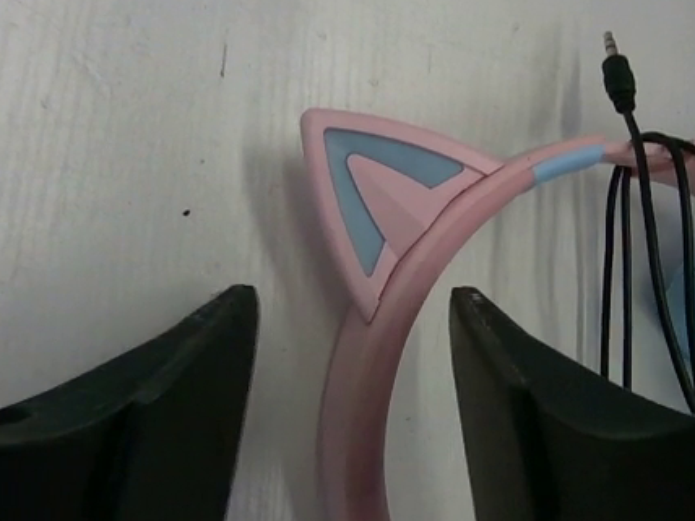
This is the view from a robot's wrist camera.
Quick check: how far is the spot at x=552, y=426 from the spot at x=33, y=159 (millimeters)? about 134 millimeters
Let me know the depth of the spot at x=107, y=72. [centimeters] about 15.8 centimeters
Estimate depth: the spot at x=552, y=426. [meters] about 0.066 meters
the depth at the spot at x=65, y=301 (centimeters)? about 15.2 centimeters
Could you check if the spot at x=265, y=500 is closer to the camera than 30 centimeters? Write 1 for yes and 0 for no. 1
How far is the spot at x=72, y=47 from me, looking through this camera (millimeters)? about 155 millimeters
